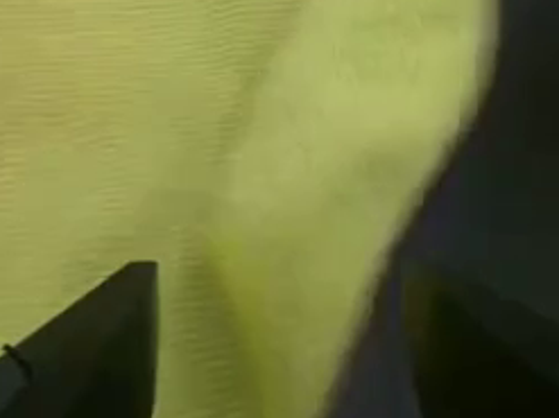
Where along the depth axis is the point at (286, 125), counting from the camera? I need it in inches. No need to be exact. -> Approximately 6 inches.
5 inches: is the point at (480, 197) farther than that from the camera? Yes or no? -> yes
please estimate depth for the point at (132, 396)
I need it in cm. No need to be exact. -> 9 centimetres or so.
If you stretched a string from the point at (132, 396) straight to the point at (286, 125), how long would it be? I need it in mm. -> Best guess: 86 millimetres.
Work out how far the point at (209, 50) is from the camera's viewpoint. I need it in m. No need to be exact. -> Looks like 0.17 metres.
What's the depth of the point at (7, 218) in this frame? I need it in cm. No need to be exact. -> Approximately 14 centimetres.
